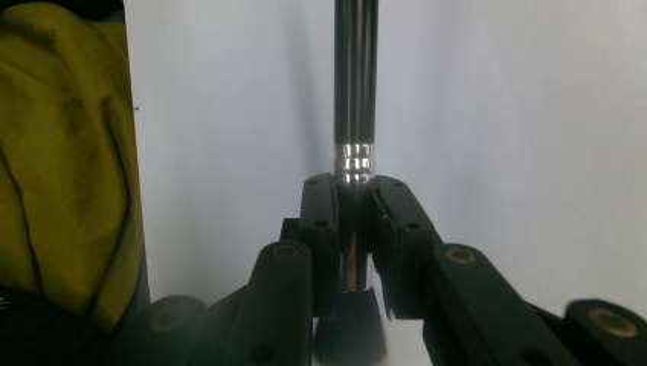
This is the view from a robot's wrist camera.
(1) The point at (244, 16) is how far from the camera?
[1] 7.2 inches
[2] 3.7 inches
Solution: 1
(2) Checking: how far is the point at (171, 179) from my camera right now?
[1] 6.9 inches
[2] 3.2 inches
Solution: 1
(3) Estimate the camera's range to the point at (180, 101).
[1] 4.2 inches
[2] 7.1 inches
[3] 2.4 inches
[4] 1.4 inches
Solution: 2
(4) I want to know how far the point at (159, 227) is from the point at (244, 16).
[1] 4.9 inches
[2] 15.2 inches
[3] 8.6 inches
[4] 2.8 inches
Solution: 1
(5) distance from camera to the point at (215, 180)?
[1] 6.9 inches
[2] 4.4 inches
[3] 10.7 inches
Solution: 1
